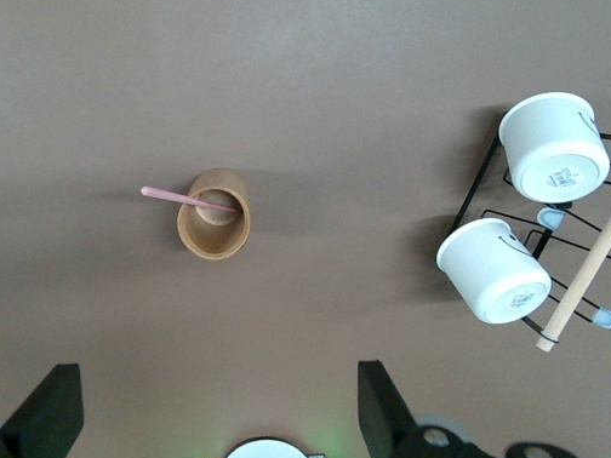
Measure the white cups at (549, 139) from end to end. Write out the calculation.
True size ≈ 12.1 cm
Edges: (535, 95), (570, 201)
Size in pixels = sqrt((570 - 535)^2 + (201 - 95)^2) = 112 px
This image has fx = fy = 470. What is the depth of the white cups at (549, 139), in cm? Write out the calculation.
Depth = focal length * true size / size in pixels = 470 * 12.1 / 112 = 50.8 cm
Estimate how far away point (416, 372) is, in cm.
69.3
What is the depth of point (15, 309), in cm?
66.0
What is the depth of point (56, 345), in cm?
67.5
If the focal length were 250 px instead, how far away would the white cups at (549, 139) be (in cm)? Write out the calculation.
Depth = focal length * true size / size in pixels = 250 * 12.1 / 112 = 27.0 cm
